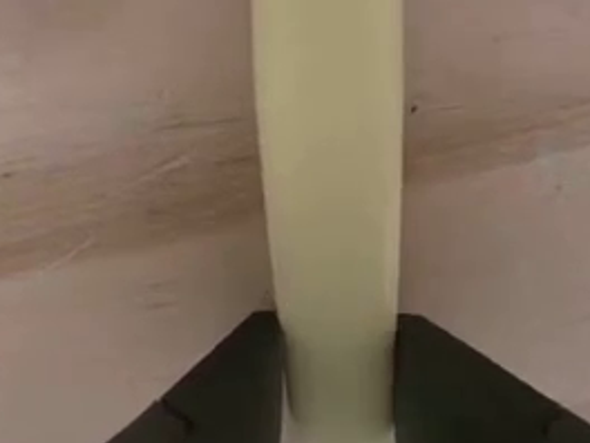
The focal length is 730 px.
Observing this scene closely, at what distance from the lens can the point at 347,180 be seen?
95 mm

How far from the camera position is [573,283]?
0.110 m

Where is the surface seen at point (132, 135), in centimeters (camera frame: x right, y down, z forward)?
(-2.3, -1.2, 10.3)

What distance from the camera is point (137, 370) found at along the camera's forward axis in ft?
0.359

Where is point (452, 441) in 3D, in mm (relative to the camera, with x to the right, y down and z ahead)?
(17, 24, 80)

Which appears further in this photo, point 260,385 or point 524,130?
point 524,130

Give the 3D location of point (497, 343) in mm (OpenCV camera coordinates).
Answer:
(31, 19, 111)

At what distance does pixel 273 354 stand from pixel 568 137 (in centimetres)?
5.4

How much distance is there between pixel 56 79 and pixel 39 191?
1.6cm

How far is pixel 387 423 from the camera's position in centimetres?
10.9

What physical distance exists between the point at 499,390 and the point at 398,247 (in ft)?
0.089

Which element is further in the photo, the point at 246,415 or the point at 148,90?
the point at 148,90

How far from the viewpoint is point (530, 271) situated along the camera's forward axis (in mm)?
110

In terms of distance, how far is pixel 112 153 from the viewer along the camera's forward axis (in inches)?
4.06

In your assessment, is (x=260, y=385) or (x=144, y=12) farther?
(x=144, y=12)

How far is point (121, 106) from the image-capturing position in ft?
0.335

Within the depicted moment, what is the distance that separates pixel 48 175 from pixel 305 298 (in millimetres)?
41

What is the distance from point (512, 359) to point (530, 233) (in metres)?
0.020

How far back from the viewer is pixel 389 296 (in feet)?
0.334

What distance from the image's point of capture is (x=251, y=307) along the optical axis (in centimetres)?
10.9
